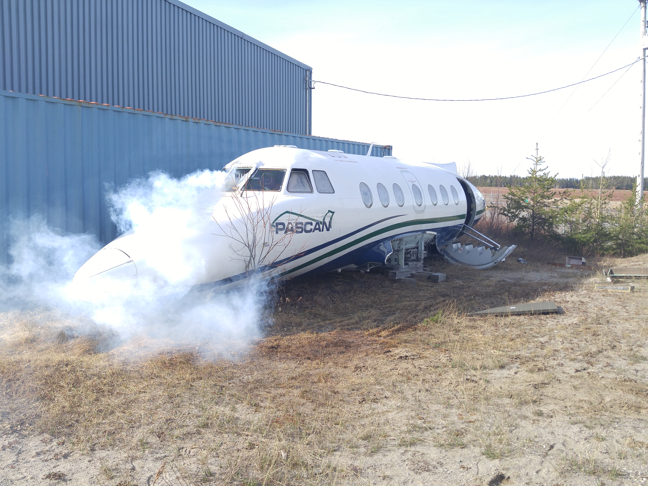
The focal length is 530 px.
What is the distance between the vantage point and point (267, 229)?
868 centimetres

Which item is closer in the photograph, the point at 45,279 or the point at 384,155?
the point at 45,279

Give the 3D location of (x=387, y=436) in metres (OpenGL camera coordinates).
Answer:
(0.58, -1.77, -4.88)

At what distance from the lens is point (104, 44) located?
47.2 feet

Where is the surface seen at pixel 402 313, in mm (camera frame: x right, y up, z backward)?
(1470, -1318, -10063)

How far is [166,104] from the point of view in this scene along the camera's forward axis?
16307 mm

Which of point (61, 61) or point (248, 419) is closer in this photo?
point (248, 419)

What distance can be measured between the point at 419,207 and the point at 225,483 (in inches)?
394

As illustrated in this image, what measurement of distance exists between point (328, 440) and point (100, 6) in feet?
45.5

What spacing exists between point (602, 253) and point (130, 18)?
18.3m

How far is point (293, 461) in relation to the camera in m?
4.33

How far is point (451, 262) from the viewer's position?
56.5 feet

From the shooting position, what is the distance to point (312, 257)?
9.70 m

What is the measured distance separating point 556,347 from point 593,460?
378 centimetres

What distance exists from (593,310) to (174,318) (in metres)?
8.06

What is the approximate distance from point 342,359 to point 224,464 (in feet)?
10.4

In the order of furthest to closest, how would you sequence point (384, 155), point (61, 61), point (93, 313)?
point (384, 155), point (61, 61), point (93, 313)

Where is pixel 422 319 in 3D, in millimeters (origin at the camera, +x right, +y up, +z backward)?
(1774, -1377, -9648)

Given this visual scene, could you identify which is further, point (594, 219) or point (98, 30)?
point (594, 219)

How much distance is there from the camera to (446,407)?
5.64 m

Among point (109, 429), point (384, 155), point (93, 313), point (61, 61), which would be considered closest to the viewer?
point (109, 429)

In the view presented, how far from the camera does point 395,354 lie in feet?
24.7

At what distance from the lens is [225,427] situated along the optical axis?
16.4ft
